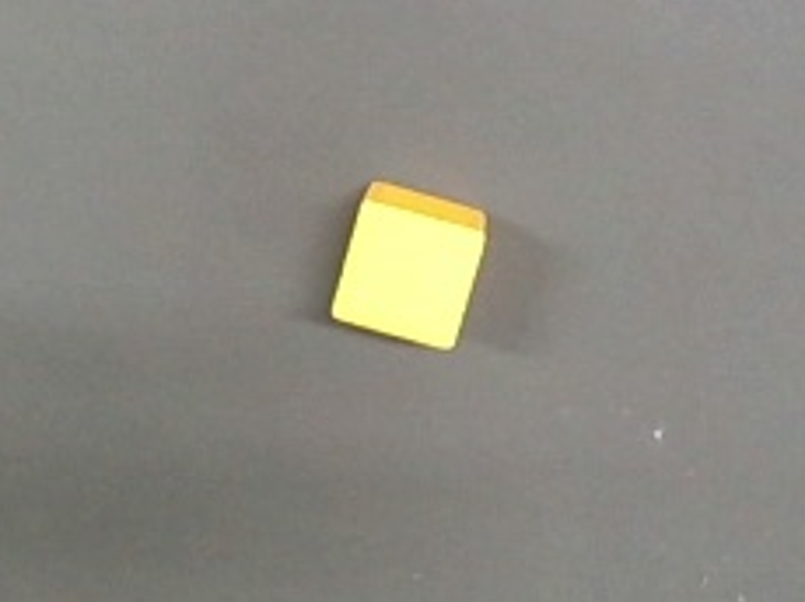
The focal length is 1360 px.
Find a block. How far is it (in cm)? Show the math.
Pixel: (414, 250)
Edges: (392, 333), (429, 198)
Span in pixels = √((429 − 392)² + (333 − 198)²) = 140 px
Actual span ≈ 5.5 cm
Depth = focal length × actual span / span in pixels = 1360 × 5.5 / 140 = 53.4 cm
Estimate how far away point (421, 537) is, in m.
0.603
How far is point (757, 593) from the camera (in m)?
0.606
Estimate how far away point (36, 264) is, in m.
0.585
